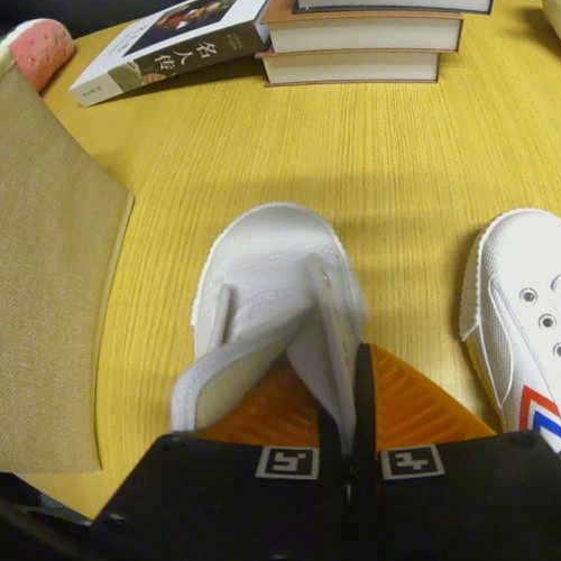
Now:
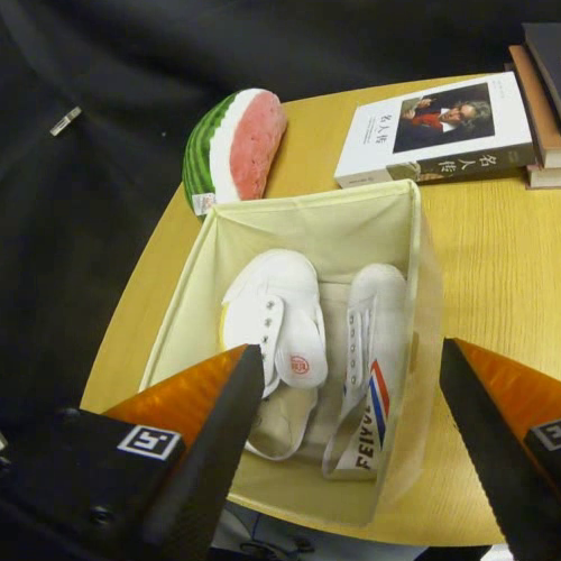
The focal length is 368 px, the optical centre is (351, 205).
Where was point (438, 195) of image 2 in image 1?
[163, 101]
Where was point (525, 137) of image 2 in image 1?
[249, 17]
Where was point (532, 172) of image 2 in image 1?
[264, 61]
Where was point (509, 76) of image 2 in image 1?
out of view
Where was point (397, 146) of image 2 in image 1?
[130, 50]
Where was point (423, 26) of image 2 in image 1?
out of view
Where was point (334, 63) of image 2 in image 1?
out of view
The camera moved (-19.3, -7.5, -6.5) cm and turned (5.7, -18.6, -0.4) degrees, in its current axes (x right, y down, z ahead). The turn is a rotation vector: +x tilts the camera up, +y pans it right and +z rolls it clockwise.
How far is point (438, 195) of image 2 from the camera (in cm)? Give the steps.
Same point in image 1: (163, 101)
Lens distortion: too large to triangulate
Depth: about 46.9 cm
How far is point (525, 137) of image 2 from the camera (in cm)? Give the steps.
Same point in image 1: (249, 17)
Lens distortion: too large to triangulate
Depth: about 38.4 cm
